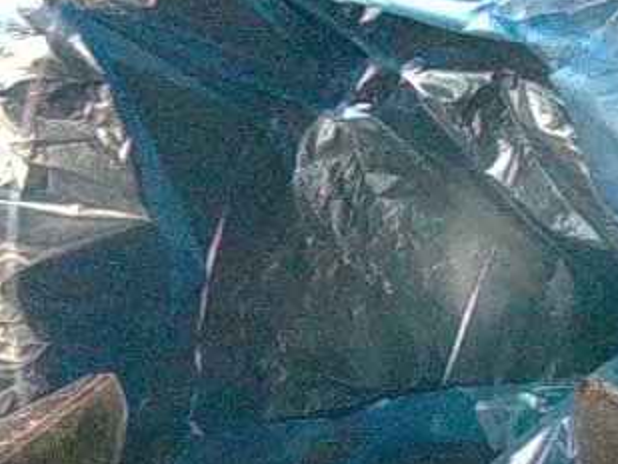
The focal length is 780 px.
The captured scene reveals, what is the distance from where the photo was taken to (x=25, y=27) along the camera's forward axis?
15.6cm

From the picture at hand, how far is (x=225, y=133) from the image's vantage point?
0.656 ft

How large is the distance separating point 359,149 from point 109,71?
0.08 metres

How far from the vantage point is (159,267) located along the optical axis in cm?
18.4

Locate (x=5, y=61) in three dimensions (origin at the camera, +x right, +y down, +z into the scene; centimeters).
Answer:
(-5.8, -3.3, 15.5)

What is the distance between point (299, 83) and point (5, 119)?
0.08 m

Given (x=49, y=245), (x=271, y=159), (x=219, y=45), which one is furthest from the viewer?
(x=271, y=159)

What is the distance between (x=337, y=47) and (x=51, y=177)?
0.271 feet

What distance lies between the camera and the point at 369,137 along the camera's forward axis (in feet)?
0.75

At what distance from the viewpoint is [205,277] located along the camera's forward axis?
0.20 m

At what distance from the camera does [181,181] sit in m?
0.19

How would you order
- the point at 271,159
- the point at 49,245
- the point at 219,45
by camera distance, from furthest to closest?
1. the point at 271,159
2. the point at 219,45
3. the point at 49,245

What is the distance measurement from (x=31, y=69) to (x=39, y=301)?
0.05m

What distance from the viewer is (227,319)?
0.21m

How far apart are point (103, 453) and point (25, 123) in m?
0.07

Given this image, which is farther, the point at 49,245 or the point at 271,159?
the point at 271,159

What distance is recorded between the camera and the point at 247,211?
210 mm

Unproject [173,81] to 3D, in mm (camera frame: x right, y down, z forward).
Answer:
(-31, -34, 183)

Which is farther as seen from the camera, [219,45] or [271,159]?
[271,159]

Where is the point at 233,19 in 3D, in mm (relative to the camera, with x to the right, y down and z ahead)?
(-17, -48, 180)

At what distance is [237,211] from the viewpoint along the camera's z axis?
0.21 m

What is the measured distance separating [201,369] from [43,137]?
0.07 metres
